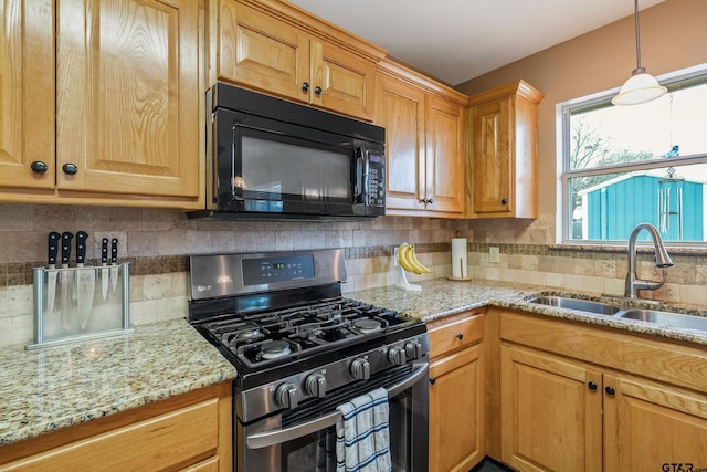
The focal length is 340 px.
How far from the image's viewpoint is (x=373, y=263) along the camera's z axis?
7.13 feet

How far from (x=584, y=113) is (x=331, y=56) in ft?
5.53

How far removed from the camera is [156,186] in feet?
3.74

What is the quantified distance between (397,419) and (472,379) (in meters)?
0.61

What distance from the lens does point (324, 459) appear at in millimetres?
1103

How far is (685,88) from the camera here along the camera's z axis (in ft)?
5.94

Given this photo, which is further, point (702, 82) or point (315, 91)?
point (702, 82)

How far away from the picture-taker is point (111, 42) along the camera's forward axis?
1.06m

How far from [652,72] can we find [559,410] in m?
1.80

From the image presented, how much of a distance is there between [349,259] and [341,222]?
0.73 ft

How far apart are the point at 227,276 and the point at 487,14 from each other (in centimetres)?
191

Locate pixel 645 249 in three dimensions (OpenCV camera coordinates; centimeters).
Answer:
(154, 7, 182)

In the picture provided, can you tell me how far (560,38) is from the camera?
2.10 meters

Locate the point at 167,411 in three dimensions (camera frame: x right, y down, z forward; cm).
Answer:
(-47, 44, 87)

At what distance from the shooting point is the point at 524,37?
2078mm

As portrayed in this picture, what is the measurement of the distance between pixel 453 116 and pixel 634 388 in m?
1.71

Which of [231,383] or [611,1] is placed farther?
[611,1]

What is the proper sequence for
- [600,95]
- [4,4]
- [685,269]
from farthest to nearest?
[600,95]
[685,269]
[4,4]

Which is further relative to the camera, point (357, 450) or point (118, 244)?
point (118, 244)

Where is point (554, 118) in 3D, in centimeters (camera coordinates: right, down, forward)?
(129, -75, 221)

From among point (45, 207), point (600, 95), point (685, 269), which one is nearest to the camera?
point (45, 207)

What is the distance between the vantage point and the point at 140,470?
0.83 metres

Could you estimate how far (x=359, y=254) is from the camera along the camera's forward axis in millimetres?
2098
